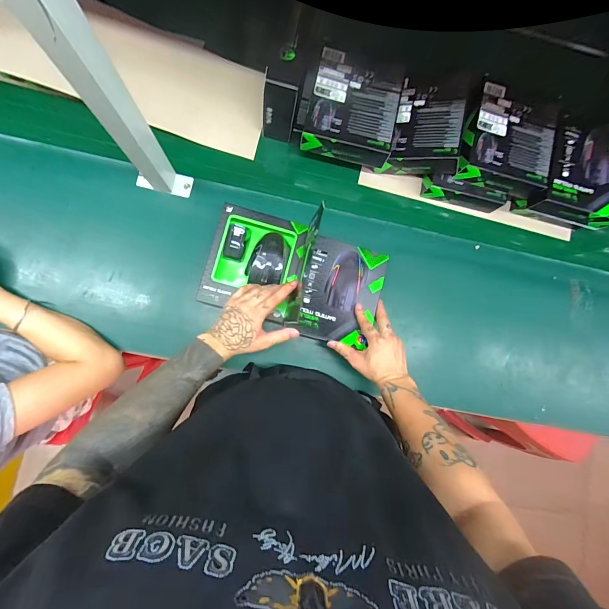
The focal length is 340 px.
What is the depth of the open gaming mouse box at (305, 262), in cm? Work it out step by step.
Opposite edges: (213, 239), (381, 290)
Real span ≈ 32.1 cm
Apparent span = sqrt((381 - 213)^2 + (290 - 239)^2) = 176 px
Distance from the camera = focal length * real span / apparent span = 340 * 32.1 / 176 = 62.0 cm
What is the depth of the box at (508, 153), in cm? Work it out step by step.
Opposite edges: (505, 86), (505, 202)
Real span ≈ 22.0 cm
Apparent span = 202 - 86 = 116 px
Distance from the camera = focal length * real span / apparent span = 340 * 22.0 / 116 = 64.5 cm
